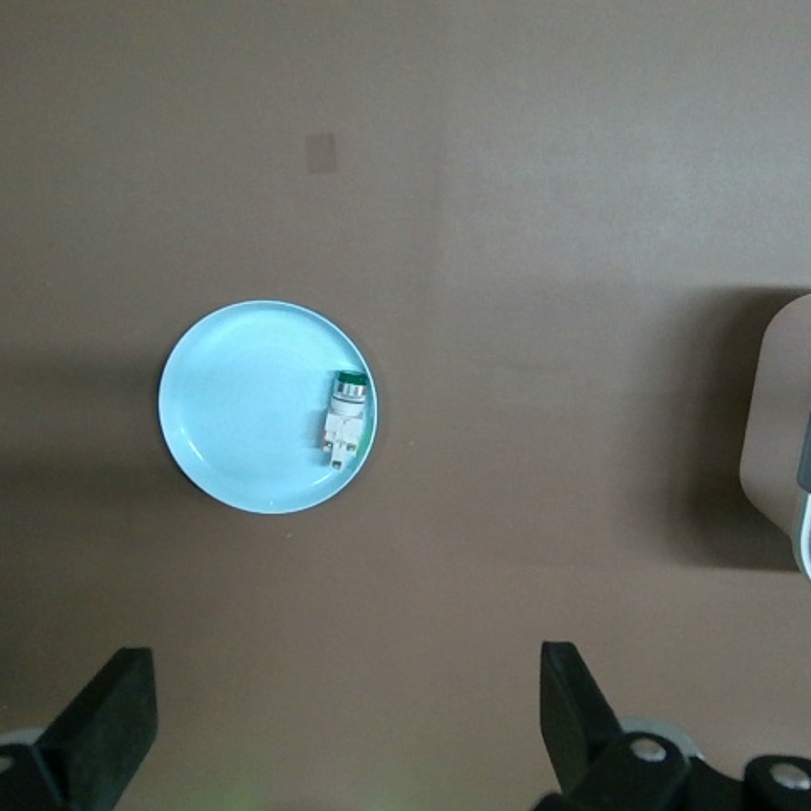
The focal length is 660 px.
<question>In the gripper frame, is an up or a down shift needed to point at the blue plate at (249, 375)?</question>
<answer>up</answer>
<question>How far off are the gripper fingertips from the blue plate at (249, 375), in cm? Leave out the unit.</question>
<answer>42.5</answer>
